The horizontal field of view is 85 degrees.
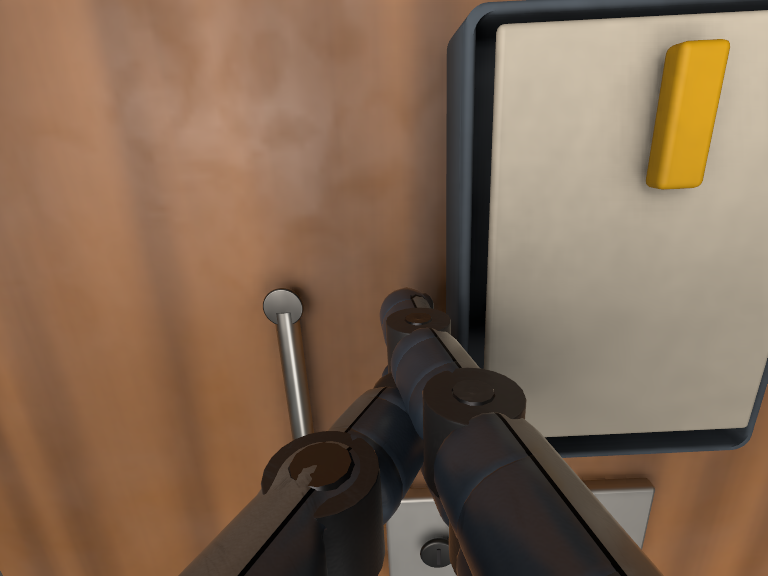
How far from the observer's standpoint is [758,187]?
0.121 m

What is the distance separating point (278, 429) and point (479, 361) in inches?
3.83

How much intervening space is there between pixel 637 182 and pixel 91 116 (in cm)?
18.1

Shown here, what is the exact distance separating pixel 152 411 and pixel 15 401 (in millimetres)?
60

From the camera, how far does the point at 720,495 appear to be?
0.213 m

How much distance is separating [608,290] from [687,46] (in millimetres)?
66

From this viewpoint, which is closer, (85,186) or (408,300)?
(408,300)

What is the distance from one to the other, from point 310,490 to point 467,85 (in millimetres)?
106

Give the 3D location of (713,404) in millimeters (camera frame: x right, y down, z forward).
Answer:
(114, 40, 146)

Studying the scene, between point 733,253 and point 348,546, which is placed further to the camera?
point 733,253

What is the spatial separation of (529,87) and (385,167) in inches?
2.34

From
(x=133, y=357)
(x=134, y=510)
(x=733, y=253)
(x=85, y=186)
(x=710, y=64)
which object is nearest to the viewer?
(x=710, y=64)

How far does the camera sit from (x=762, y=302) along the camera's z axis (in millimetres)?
133

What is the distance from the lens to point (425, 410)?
0.072 m

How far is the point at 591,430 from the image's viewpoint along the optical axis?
0.490 ft

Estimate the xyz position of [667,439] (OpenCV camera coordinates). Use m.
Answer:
(0.110, 0.059, 0.163)

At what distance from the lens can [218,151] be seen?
15.4 cm

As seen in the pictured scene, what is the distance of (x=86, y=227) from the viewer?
0.163 meters

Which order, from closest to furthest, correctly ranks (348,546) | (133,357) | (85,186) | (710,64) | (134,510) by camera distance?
(348,546), (710,64), (85,186), (133,357), (134,510)

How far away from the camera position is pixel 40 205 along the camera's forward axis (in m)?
0.160

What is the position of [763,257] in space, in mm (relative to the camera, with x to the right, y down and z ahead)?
(115, -9, 128)

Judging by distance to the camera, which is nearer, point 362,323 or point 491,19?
point 491,19

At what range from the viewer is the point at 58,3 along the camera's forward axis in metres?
0.138
